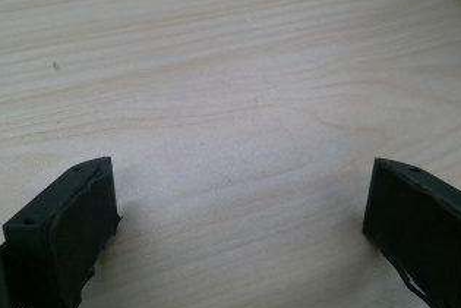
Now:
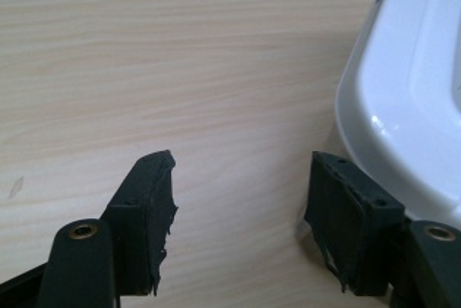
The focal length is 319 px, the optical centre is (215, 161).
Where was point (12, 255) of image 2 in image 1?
[94, 11]
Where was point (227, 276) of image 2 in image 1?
[368, 22]
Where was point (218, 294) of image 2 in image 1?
[361, 38]
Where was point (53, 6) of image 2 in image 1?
out of view
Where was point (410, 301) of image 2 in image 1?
on the gripper
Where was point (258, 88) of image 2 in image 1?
out of view
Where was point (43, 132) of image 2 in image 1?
out of view
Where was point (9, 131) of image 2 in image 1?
out of view
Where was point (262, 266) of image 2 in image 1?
[411, 13]
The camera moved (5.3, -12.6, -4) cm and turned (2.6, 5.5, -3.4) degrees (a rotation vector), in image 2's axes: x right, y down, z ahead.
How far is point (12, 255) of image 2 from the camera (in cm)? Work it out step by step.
Match in image 1: (94, 11)
Lens distortion: small
Without the rotation = (94, 11) rotated by (-2.6, -5.5, 3.4) degrees = (70, 15)
Parallax in y = 15 - 255 = -240 px
Pixels from centre = 15 - 161 = -146 px
Depth = (focal length * move down - pixels from centre * move ahead) / parallax = (319 * (-12.6) - (-146) * (-4)) / (-240) = (-4019.4 - 584) / (-240) = -4603.4 / (-240) = 19.2 cm
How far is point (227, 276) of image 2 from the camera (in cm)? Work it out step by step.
Match in image 1: (368, 22)
Lens distortion: small
Without the rotation = (368, 22) rotated by (-2.6, -5.5, 3.4) degrees = (337, 52)
Parallax in y = 52 - 276 = -224 px
Pixels from centre = 52 - 161 = -109 px
Depth = (focal length * move down - pixels from centre * move ahead) / parallax = (319 * (-12.6) - (-109) * (-4)) / (-224) = (-4019.4 - 436) / (-224) = -4455.4 / (-224) = 19.9 cm
